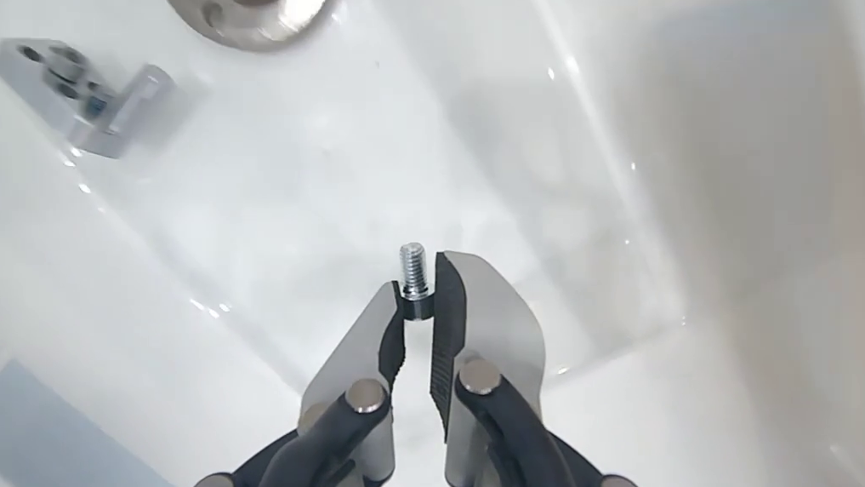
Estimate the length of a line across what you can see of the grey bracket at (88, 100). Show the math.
Physical span ≈ 4.8 cm
Edge pixels: (2, 79), (144, 114)
Span in pixels = √((144 − 2)² + (114 − 79)²) = 146 px
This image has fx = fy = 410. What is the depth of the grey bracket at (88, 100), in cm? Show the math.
Depth = focal length × physical span ÷ span in pixels = 410 × 4.8 ÷ 146 = 13.5 cm
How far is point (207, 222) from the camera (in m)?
0.168
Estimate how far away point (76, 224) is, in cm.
17.0
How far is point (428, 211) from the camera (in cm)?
16.2
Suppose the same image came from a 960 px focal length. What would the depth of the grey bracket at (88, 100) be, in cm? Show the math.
Depth = focal length × physical span ÷ span in pixels = 960 × 4.8 ÷ 146 = 31.6 cm
